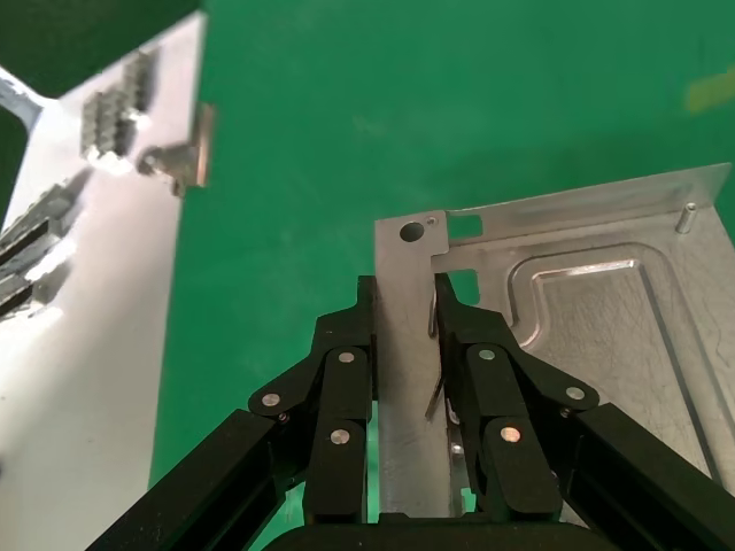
> Please report the distance between the lens and the spot at pixel <383, 47>. In inches, please. Digits only.
12.9
> Please report the distance between the lens and the spot at pixel <534, 303>. In inches, please. Digits only.
7.1
> Please report the distance between the lens and the spot at pixel <697, 296>. In inches, please. Digits only.
6.5
> Please report the distance between the lens and the spot at pixel <333, 325>. In inches, please. Digits only.
5.4
> Please report the distance between the lens and the spot at pixel <634, 129>. In inches, please. Digits only.
9.1
> Please report the distance between the lens and the spot at pixel <389, 295>. In inches, please. Digits only.
6.4
